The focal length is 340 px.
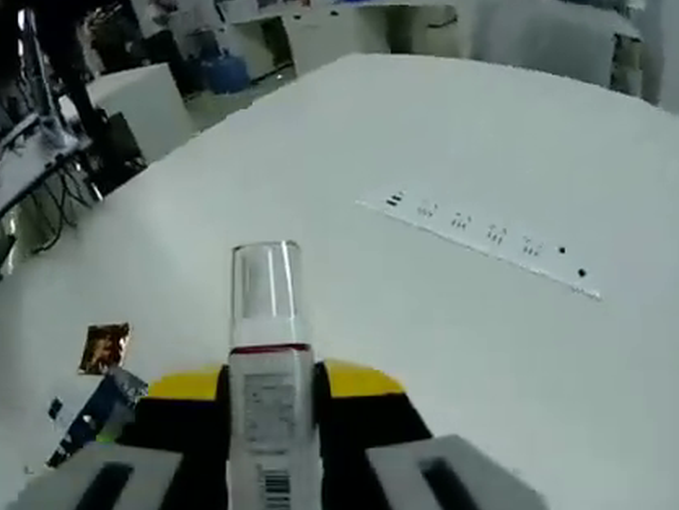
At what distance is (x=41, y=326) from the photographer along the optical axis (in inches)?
12.63

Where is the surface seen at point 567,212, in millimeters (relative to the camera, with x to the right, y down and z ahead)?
(263, -37, 326)

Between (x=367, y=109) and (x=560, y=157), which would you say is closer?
(x=560, y=157)

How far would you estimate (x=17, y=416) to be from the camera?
22.4 centimetres

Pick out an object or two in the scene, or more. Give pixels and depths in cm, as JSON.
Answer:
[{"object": "white table", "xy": [539, 360], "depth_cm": 22.9}, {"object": "power strip", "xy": [490, 238], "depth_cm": 32.5}, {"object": "bottle", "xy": [267, 395], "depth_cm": 9.9}]

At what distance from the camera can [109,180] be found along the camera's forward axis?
2.059ft

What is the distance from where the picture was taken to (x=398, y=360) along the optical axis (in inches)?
10.14

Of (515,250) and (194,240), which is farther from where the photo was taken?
(194,240)

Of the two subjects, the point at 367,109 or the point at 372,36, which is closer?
the point at 367,109

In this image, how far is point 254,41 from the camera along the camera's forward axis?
3.095 meters

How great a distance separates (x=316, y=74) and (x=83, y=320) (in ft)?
2.558

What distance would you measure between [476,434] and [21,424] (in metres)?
0.436

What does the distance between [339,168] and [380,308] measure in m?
0.232

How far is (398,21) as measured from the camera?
8.108 feet

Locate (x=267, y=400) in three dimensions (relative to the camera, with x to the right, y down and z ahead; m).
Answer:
(-0.020, 0.046, 0.099)

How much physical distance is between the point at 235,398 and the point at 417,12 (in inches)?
138.02

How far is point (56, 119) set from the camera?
380mm

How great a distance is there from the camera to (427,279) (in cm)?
30.7
